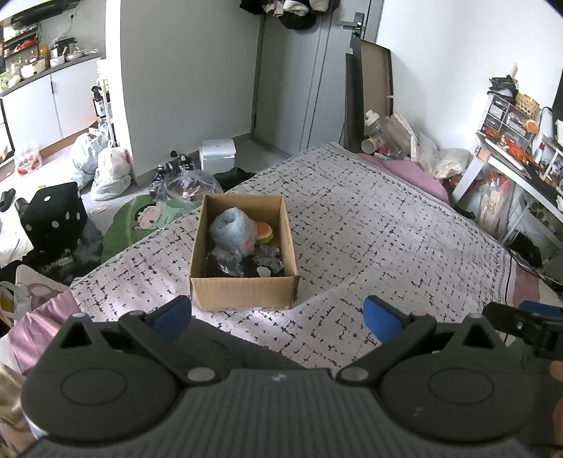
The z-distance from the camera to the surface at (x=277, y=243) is 51.5cm.
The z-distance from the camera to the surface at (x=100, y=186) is 118.1cm.
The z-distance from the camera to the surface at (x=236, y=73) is 141.5cm.
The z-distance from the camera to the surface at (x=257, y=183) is 66.6cm.
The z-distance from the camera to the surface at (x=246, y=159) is 165.3cm.
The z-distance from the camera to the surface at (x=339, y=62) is 114.1cm.
